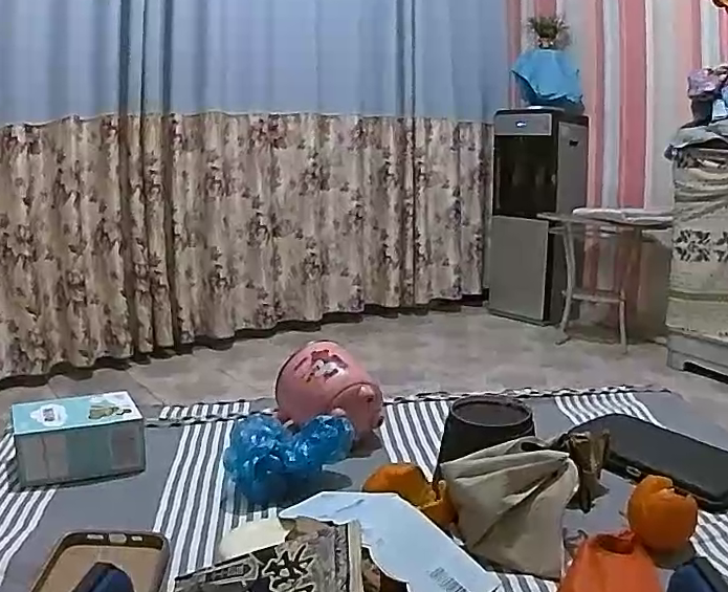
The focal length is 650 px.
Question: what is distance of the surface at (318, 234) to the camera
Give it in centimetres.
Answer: 287.0 cm

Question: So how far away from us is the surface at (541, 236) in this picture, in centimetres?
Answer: 295.2 cm

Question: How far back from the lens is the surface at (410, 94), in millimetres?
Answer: 2987 mm

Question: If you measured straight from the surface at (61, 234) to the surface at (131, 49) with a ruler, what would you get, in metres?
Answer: 0.731 m

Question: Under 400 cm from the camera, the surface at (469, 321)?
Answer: yes

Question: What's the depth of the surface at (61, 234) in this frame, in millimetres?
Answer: 2191 mm

